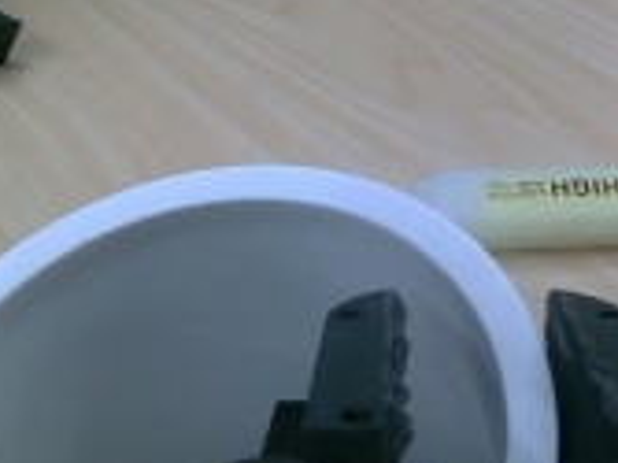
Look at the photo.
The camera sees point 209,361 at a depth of 14 cm.
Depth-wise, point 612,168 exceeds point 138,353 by 9 cm.
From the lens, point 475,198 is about 22 cm away.
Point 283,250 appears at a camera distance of 12 cm.
